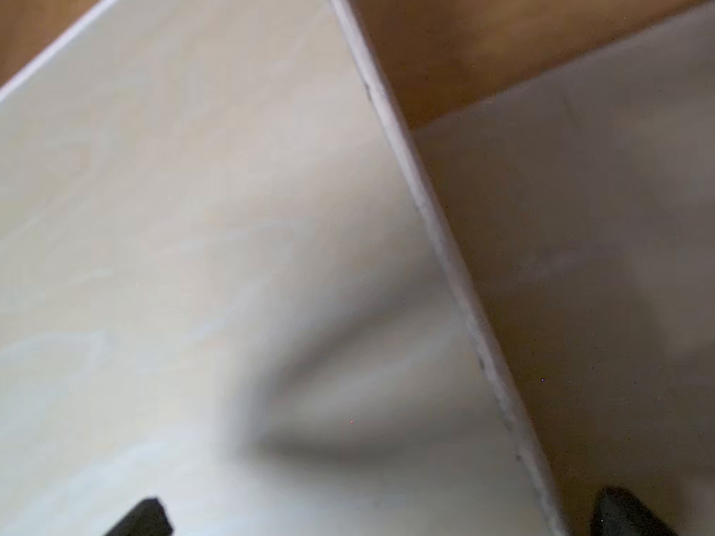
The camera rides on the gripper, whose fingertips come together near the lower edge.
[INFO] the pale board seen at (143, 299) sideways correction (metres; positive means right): -0.068
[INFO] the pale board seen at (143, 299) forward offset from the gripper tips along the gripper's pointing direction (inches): 2.0
